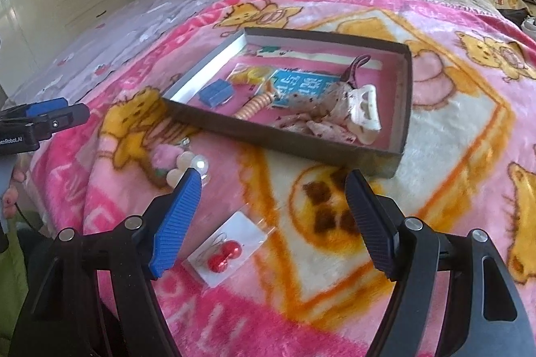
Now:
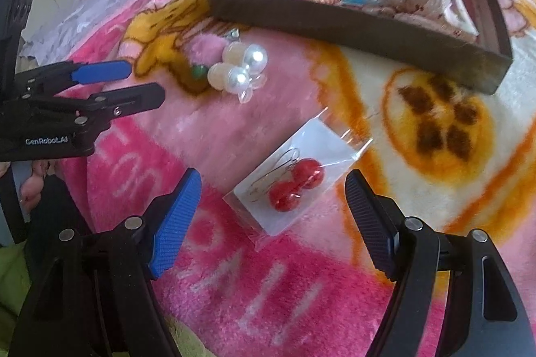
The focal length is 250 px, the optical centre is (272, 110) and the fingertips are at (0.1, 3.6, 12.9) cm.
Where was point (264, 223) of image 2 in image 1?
[207, 280]
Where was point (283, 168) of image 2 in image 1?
[216, 246]
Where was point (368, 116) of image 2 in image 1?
[278, 207]
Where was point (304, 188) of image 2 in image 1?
[229, 259]
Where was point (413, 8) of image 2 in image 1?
[324, 112]
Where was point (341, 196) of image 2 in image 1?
[258, 263]
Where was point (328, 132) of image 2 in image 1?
[248, 221]
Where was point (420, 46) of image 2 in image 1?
[322, 150]
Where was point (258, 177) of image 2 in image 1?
[202, 251]
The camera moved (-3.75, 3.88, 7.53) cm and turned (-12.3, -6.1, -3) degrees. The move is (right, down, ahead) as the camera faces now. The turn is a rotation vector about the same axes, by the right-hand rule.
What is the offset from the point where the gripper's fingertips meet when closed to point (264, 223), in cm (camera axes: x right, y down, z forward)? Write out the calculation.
Same point in image 1: (207, 280)
Lens distortion: too large to triangulate
Depth by eye ≈ 12.9 cm
Right of the camera ≈ -0.5 cm
Down from the camera ≈ 6.3 cm
Offset = (right, down, depth) - fingertips = (-0.5, 6.3, 12.9) - (0.1, 3.6, 12.9) = (-0.6, 2.7, 0.0) cm
Is that point where the fingertips would close? no
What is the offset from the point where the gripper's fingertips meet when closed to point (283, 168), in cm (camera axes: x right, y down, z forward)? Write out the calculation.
Same point in image 1: (216, 246)
Lens distortion: too large to triangulate
Depth by eye ≈ 14.1 cm
Right of the camera = (x - centre x) × depth / focal length = (283 - 272) × 14.1 / 250 = 0.6 cm
Down from the camera = (y - centre y) × depth / focal length = (168 - 110) × 14.1 / 250 = 3.3 cm
Offset = (right, down, depth) - fingertips = (0.6, 3.3, 14.1) - (0.1, 3.6, 12.9) = (0.5, -0.3, 1.2) cm
Is that point where the fingertips would close? maybe
